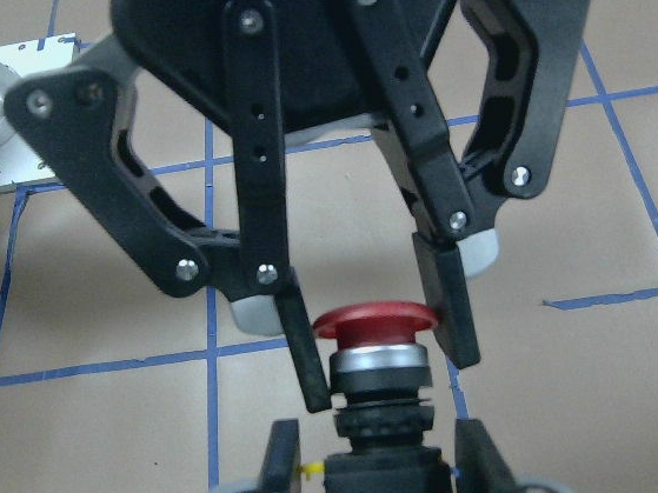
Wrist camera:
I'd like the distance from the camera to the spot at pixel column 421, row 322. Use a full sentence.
The spot at pixel column 421, row 322 appears at a camera distance of 160 mm.
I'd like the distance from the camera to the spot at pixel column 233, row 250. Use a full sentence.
The spot at pixel column 233, row 250 appears at a camera distance of 143 mm.
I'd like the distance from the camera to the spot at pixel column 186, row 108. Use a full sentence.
The spot at pixel column 186, row 108 appears at a camera distance of 721 mm.
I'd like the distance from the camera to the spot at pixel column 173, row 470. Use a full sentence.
The spot at pixel column 173, row 470 appears at a camera distance of 521 mm.
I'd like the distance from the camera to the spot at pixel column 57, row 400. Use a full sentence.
The spot at pixel column 57, row 400 appears at a camera distance of 567 mm.
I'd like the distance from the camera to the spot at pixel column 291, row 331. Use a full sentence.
The spot at pixel column 291, row 331 appears at a camera distance of 148 mm.
